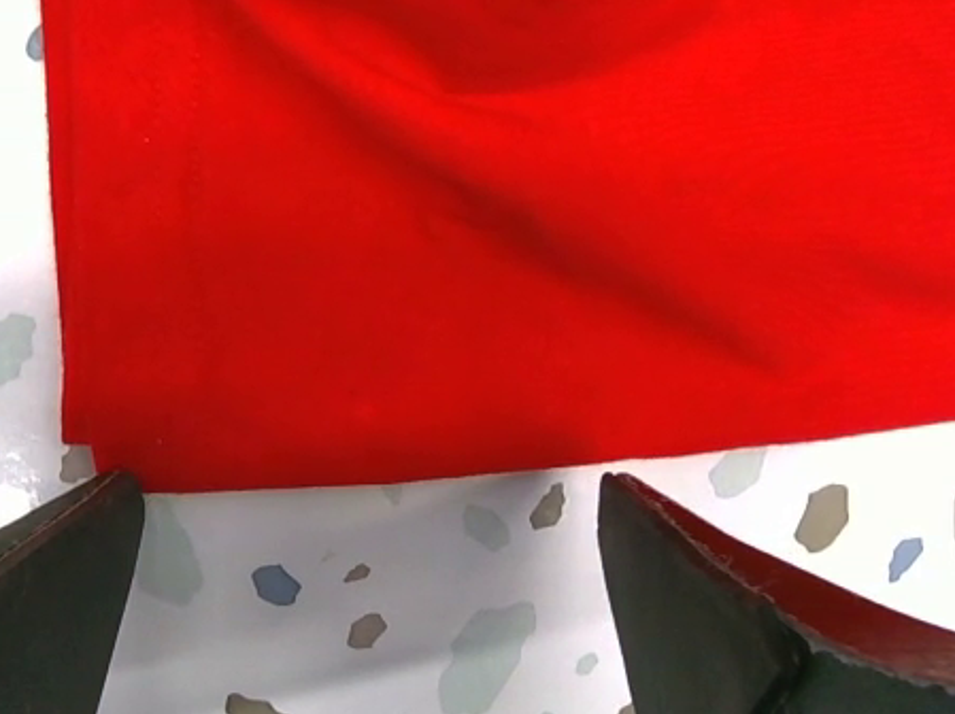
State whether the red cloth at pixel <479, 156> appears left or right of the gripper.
Right, I think.
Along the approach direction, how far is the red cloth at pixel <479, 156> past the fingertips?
About 0.040 m, forward only.
